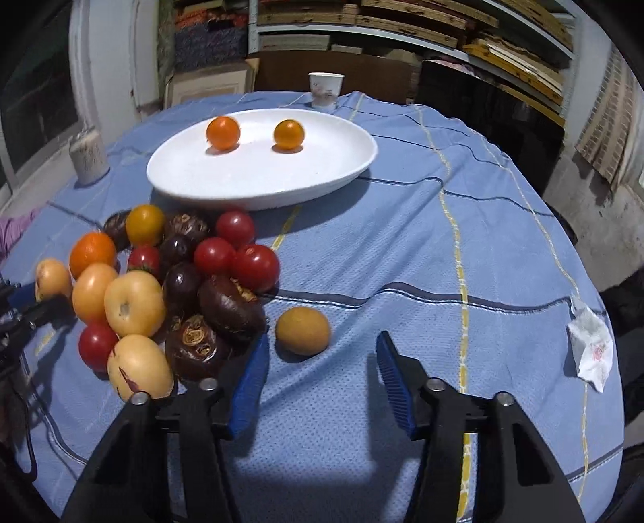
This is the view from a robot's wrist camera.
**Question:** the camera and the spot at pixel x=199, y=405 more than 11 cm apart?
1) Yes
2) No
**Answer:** 2

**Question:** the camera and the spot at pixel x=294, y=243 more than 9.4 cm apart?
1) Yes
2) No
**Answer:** 1

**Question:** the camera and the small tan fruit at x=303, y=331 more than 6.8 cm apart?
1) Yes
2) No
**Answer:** 1

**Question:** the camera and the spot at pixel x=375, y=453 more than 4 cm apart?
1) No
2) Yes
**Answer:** 2

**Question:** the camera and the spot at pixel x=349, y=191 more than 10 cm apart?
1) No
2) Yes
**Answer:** 2

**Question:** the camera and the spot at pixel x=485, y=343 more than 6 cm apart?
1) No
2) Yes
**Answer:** 2

